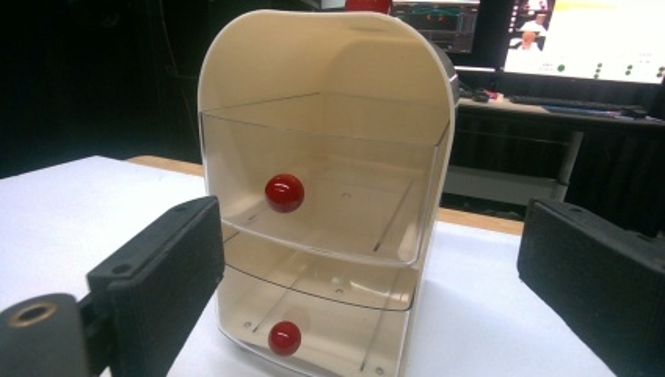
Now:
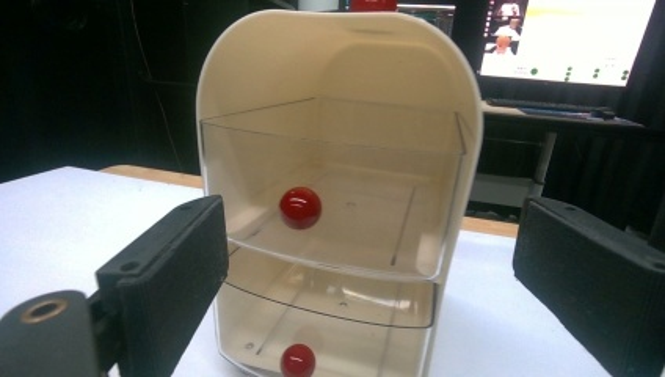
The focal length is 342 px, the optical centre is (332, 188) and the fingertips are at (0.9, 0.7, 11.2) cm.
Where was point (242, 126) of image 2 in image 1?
[242, 118]
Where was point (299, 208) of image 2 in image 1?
[283, 193]
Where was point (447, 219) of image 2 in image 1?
[422, 207]
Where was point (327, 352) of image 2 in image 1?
[317, 333]
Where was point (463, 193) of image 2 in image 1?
[438, 184]
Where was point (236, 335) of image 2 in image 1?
[235, 314]
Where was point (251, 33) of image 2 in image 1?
[250, 31]
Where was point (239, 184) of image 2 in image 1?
[239, 174]
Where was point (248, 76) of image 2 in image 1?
[249, 71]
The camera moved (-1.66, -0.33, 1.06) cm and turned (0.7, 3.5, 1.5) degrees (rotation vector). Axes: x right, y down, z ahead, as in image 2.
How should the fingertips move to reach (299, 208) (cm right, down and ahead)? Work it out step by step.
In image 1: (283, 193)
Lens distortion: small
With the camera's turn undone = (283, 193) rotated by (-0.7, -3.5, -1.5) degrees = (262, 199)
Parallax in x = 262 − 299 = -37 px
Pixels from centre = 262 − 332 = -70 px
Depth = (focal length × move right − pixels from centre × move ahead) ÷ parallax = (342 × (-1.66) − (-70) × 1.06) ÷ (-37) = (-567.72 − (-74.2)) ÷ (-37) = -493.52 ÷ (-37) = 13.3 cm
Right of the camera = (x − centre x) × depth ÷ focal length = (299 − 332) × 13.3 ÷ 342 = -1.3 cm
Down from the camera = (y − centre y) × depth ÷ focal length = (208 − 188) × 13.3 ÷ 342 = 0.8 cm
Offset = (right, down, depth) − fingertips = (-1.3, 0.8, 13.3) − (0.9, 0.7, 11.2) = (-2.2, 0.1, 2.1) cm
Is that point where the fingertips would close? no
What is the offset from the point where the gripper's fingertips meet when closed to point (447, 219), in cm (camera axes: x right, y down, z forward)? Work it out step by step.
In image 1: (422, 207)
Lens distortion: small
With the camera's turn undone = (422, 207) rotated by (-0.7, -3.5, -1.5) degrees = (401, 209)
Parallax in x = 401 − 447 = -46 px
Pixels from centre = 401 − 332 = 69 px
Depth = (focal length × move right − pixels from centre × move ahead) ÷ parallax = (342 × (-1.66) − 69 × 1.06) ÷ (-46) = (-567.72 − 73.14) ÷ (-46) = -640.86 ÷ (-46) = 13.9 cm
Right of the camera = (x − centre x) × depth ÷ focal length = (447 − 332) × 13.9 ÷ 342 = 4.7 cm
Down from the camera = (y − centre y) × depth ÷ focal length = (219 − 188) × 13.9 ÷ 342 = 1.3 cm
Offset = (right, down, depth) − fingertips = (4.7, 1.3, 13.9) − (0.9, 0.7, 11.2) = (3.8, 0.6, 2.7) cm
Is that point where the fingertips would close? no
